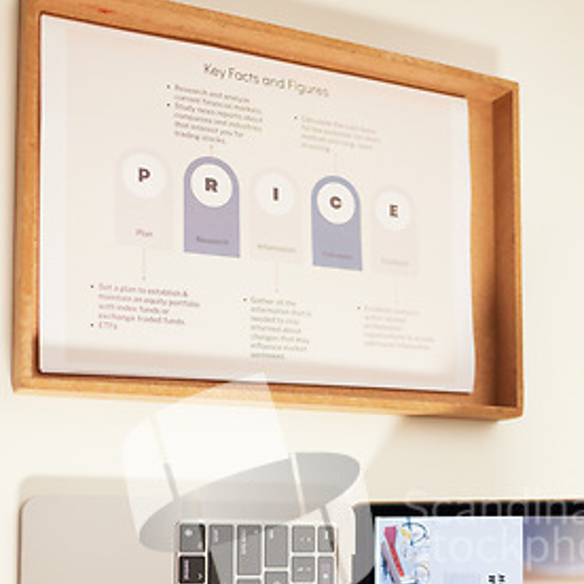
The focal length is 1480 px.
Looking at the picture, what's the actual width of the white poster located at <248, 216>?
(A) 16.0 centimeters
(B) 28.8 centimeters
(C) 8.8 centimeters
B

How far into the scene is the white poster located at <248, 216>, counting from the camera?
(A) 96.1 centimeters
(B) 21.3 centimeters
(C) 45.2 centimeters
A

